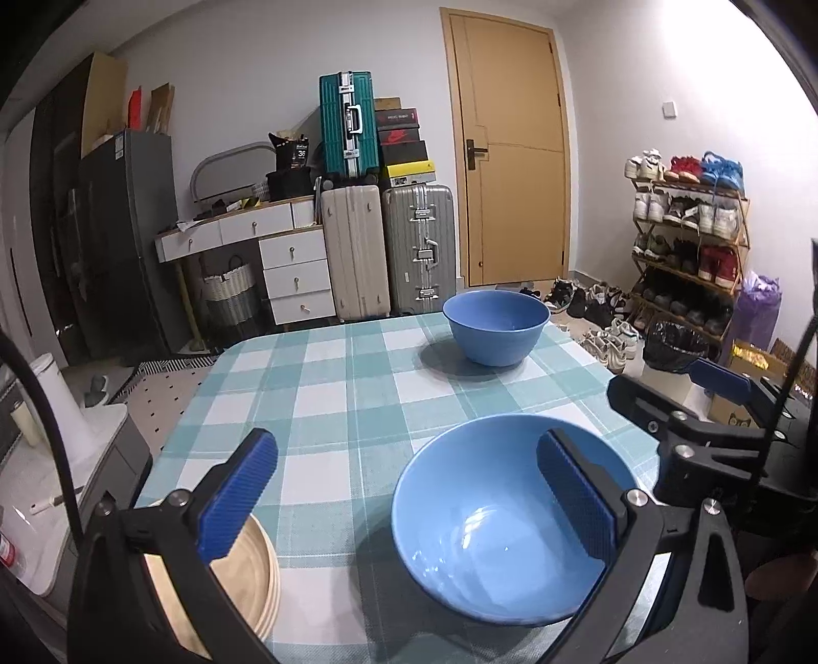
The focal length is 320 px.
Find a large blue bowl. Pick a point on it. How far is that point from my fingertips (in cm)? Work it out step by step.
Where the fingertips would meet: pixel (405, 421), depth ≈ 13.1 cm
Large blue bowl: pixel (518, 319), depth ≈ 52.3 cm
Forward = object depth - fingertip depth = 52.3 - 13.1 = 39.2 cm
Right of the fingertips ≈ 19.5 cm
Down from the fingertips ≈ -7.0 cm
Total distance = √(forward² + right² + down²) = √(39.2² + 19.5² + (-7.0)²) = 44.3 cm
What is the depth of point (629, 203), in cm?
153.3
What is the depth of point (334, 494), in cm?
28.9
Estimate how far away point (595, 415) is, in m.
0.354
